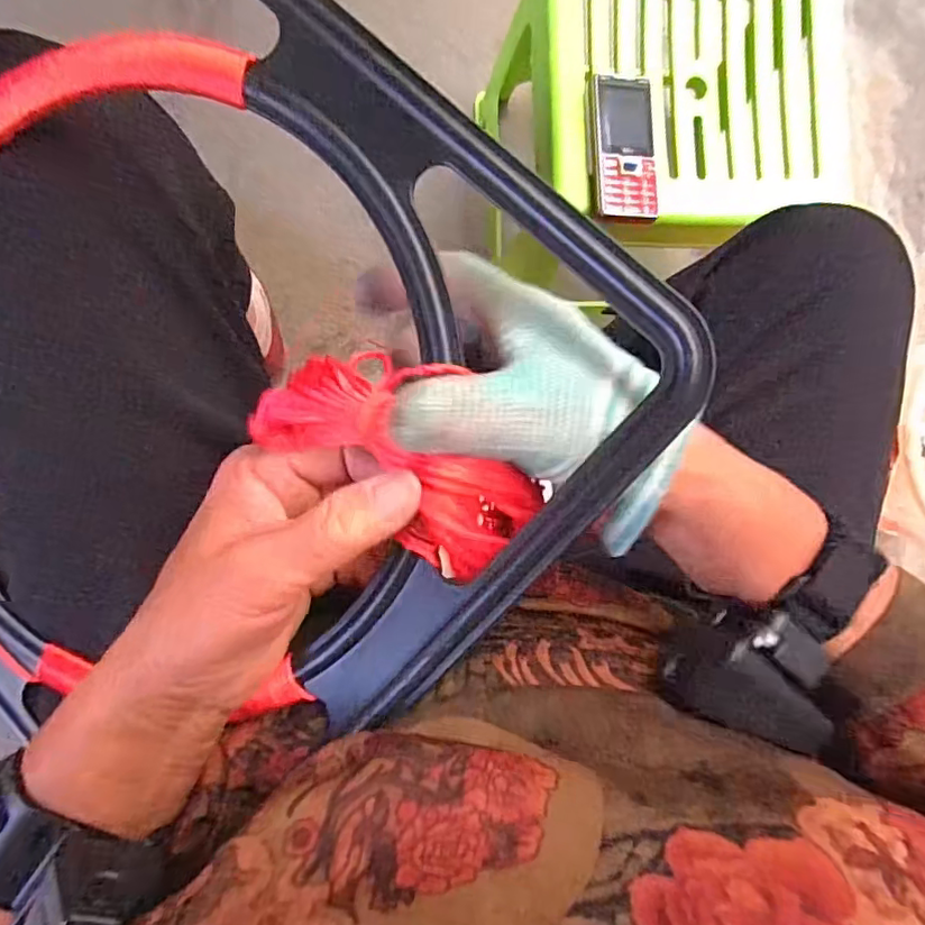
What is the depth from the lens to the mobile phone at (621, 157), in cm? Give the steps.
Edge pixels: (621, 77), (627, 221)
Real size across the view ≈ 12.3 cm
Size in pixels = sqrt((627 - 621)^2 + (221 - 77)^2) = 144 px
Focal length ≈ 630 px
Distance = focal length * real size / size in pixels = 630 * 12.3 / 144 = 53.8 cm
